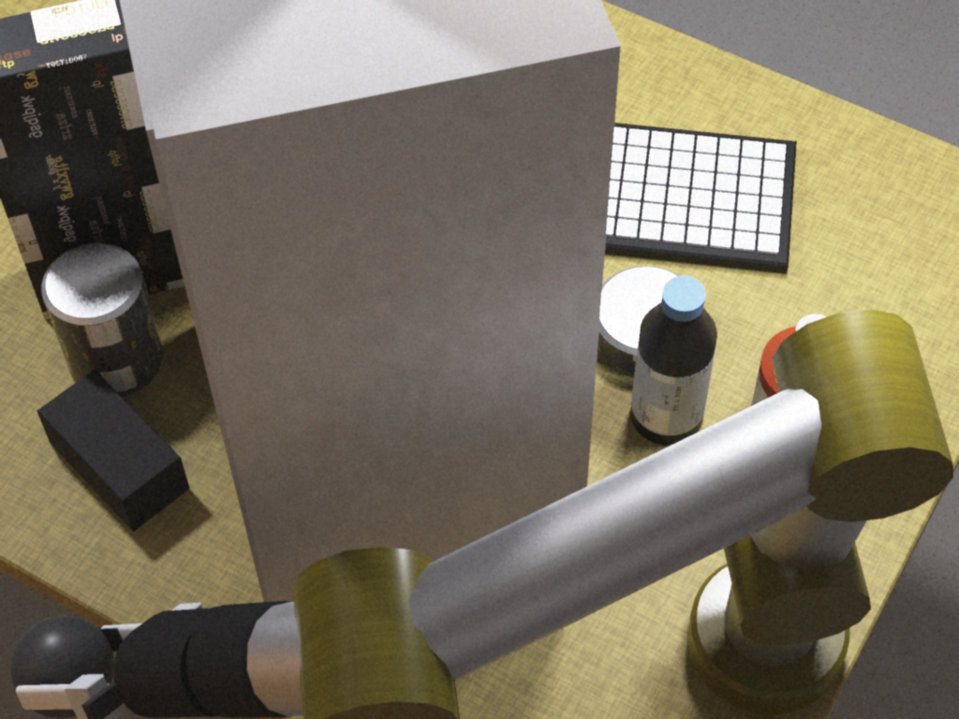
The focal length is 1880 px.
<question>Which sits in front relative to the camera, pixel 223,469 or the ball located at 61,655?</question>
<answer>ball located at 61,655</answer>
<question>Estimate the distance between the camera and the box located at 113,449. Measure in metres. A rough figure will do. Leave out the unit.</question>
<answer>1.4</answer>
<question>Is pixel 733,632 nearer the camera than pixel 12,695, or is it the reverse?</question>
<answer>pixel 733,632</answer>
